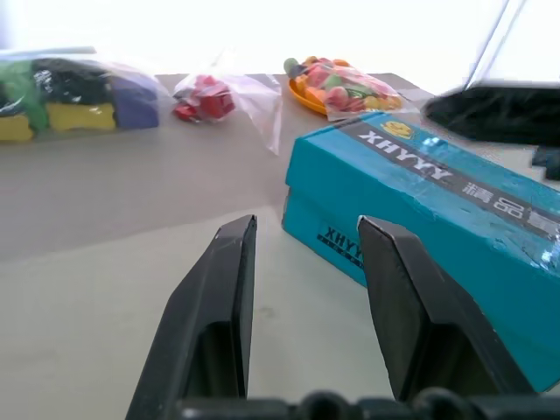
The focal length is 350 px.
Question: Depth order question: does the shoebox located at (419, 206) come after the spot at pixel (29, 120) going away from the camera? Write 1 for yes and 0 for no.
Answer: 0

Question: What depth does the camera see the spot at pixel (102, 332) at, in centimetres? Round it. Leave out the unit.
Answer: 21

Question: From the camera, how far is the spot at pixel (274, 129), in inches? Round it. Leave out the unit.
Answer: 18

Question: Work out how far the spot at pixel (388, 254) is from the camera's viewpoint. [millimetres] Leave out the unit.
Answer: 77

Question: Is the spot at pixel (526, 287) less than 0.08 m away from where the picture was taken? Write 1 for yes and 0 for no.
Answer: 0

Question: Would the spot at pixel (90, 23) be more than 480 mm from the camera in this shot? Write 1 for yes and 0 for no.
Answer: 1

